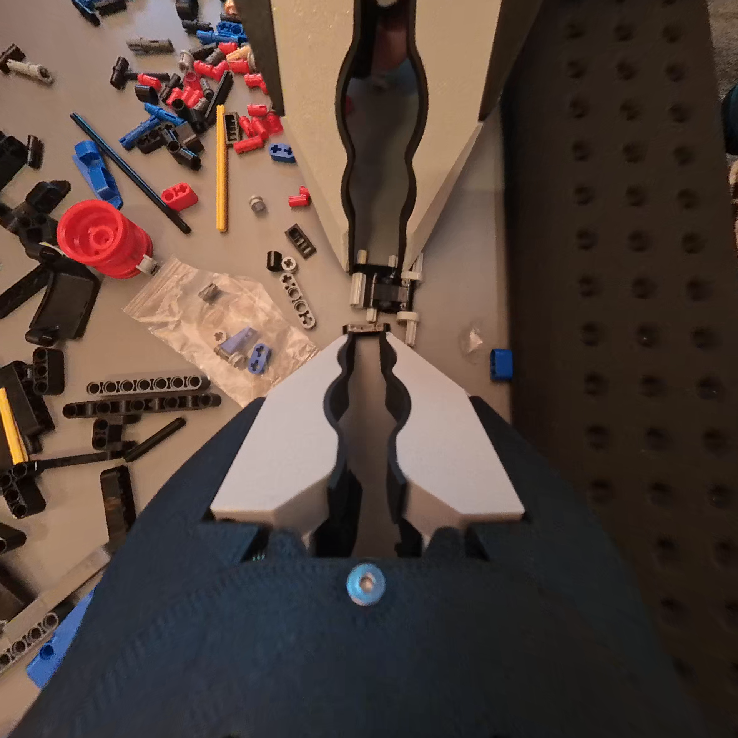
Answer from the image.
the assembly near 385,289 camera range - 0.151 metres.
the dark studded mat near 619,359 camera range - 0.132 metres.
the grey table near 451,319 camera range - 0.156 metres.
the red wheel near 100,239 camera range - 0.153 metres.
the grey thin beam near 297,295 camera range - 0.159 metres.
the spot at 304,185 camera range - 0.161 metres.
